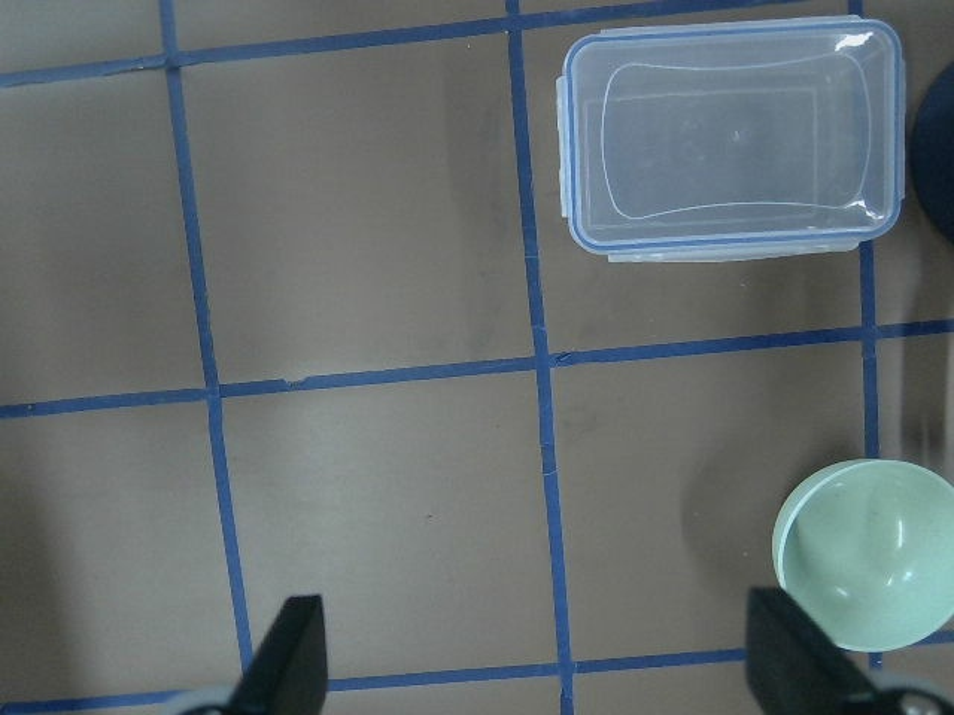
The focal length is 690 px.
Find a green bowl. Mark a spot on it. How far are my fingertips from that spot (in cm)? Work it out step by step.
Where the fingertips would meet: pixel (531, 608), depth: about 16.0 cm
Green bowl: pixel (862, 536), depth: about 51.3 cm
Forward = object depth - fingertip depth = 51.3 - 16.0 = 35.3 cm
Right of the fingertips: about 27.3 cm
Down from the fingertips: about 7.4 cm
Distance = sqrt(forward^2 + right^2 + down^2) = sqrt(35.3^2 + 27.3^2 + 7.4^2) = 45.2 cm
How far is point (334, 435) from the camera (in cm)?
51.5
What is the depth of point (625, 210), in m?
0.418
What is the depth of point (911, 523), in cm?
49.7
